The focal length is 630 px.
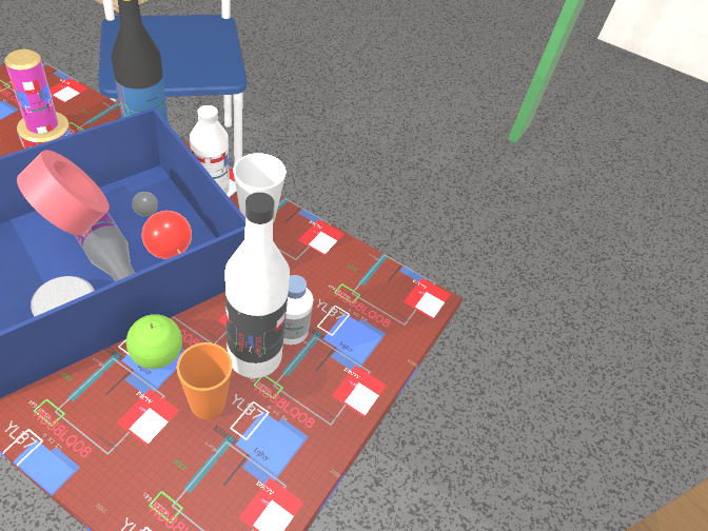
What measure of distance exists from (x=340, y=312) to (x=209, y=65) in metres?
1.28

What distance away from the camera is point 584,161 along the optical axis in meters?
2.62

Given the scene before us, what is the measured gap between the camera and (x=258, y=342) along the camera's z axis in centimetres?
78.2

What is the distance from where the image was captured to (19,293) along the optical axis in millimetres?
876

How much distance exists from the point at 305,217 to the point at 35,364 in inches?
18.60

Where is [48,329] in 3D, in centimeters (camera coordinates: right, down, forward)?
(-37.3, 7.8, 74.6)

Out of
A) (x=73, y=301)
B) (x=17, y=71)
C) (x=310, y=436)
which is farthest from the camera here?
(x=17, y=71)

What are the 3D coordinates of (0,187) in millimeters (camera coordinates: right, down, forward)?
(-528, -117, 907)

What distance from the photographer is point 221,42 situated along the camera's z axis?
6.620 ft

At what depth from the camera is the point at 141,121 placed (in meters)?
0.99

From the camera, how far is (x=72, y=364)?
822 millimetres

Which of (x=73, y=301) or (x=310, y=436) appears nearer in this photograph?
(x=73, y=301)

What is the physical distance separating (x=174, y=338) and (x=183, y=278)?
0.09 m

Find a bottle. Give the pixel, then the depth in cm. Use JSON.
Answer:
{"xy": [211, 145], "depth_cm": 96.0}

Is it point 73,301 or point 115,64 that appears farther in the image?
point 115,64

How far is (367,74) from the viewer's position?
2814 millimetres

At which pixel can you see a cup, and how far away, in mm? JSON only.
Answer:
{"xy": [258, 176], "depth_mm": 1011}

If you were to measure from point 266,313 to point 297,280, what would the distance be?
0.10m

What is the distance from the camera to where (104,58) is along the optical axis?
188.5cm
